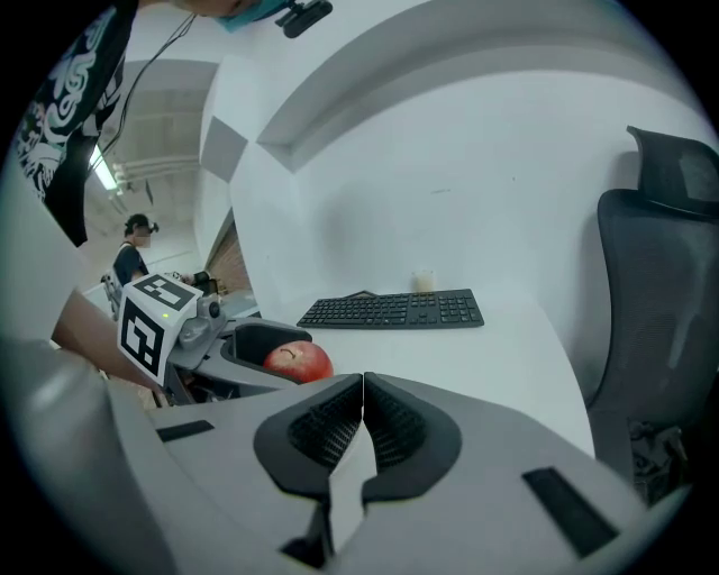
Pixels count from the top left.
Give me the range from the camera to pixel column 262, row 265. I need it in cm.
~72 centimetres
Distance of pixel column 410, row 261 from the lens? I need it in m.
~0.50 metres
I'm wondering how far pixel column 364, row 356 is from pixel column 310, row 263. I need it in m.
~0.60 metres
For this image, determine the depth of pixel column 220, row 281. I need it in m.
~2.98 metres
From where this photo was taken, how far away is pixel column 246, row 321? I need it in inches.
~8 inches
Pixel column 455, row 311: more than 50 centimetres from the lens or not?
no
